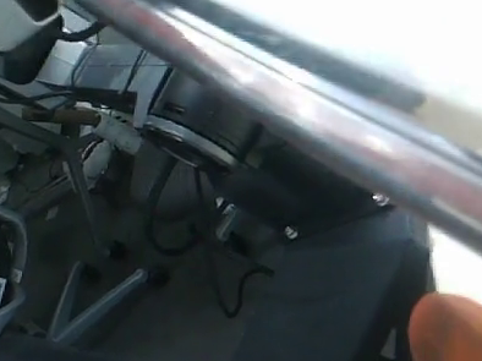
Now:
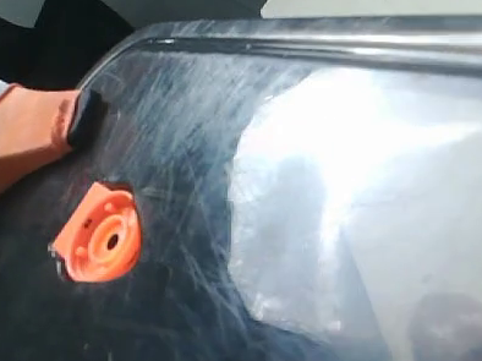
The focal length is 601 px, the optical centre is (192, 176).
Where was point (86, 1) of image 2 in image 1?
out of view
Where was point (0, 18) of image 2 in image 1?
out of view
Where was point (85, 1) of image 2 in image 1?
out of view
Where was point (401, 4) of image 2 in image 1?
out of view
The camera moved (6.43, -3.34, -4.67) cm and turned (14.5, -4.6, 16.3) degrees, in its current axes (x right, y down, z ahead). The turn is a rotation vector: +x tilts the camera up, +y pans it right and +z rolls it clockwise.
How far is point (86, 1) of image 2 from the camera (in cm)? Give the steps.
In image 1: out of view, so can't triangulate
Depth ≈ 109.5 cm
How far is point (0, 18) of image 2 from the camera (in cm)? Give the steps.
In image 1: out of view, so can't triangulate
Depth ≈ 111.3 cm
